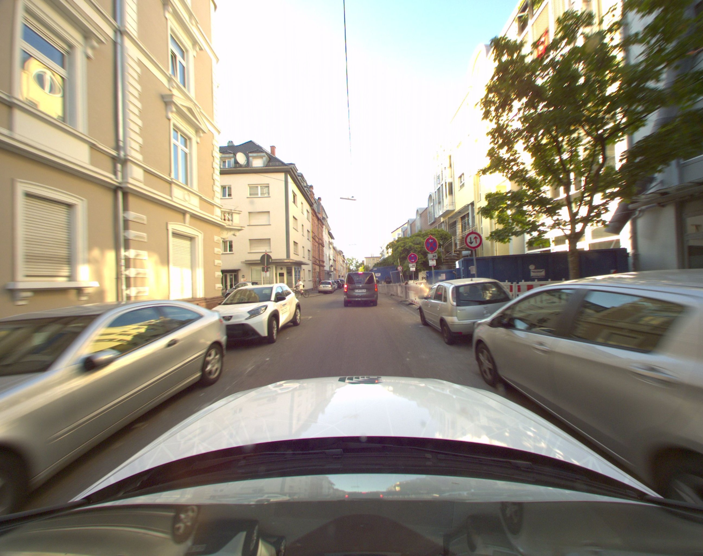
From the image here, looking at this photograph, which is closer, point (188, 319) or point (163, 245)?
point (188, 319)

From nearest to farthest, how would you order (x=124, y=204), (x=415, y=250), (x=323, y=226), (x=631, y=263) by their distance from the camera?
(x=124, y=204)
(x=631, y=263)
(x=415, y=250)
(x=323, y=226)

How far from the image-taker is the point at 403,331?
7.53 meters

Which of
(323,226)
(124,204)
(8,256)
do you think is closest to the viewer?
(8,256)

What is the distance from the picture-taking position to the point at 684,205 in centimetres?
820

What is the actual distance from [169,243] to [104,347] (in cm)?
799

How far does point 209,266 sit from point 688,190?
629 inches

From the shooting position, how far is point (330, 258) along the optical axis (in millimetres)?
63406

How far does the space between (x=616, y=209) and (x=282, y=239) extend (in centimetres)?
2369

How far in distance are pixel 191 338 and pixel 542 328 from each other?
4.30 m

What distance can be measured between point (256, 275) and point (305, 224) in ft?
36.1

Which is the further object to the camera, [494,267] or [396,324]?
[494,267]

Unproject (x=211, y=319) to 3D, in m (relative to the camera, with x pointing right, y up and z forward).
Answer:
(-2.37, -0.69, 4.29)

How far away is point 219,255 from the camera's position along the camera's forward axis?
12.3 meters

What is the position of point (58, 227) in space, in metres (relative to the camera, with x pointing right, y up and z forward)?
(-6.82, 1.10, 6.01)

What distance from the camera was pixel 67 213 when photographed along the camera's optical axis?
20.3ft

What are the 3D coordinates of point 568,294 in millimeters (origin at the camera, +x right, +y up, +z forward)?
(1877, -160, 2328)

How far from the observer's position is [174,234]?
31.7 feet

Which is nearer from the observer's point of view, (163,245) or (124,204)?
(124,204)

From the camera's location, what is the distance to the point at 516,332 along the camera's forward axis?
2.94 metres

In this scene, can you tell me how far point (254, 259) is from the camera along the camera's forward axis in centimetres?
2610

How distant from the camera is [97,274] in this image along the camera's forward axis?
6.69m

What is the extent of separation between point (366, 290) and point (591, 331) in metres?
11.9
